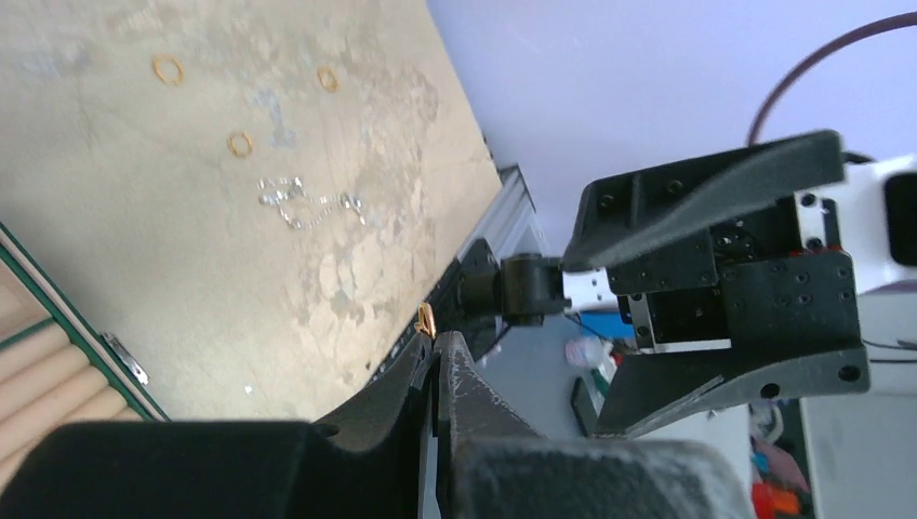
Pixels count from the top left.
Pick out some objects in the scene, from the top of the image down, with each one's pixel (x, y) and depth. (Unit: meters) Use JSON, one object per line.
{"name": "silver chain necklace", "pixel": [280, 190], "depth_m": 0.426}
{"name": "small silver metal clip", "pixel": [110, 340], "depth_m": 0.259}

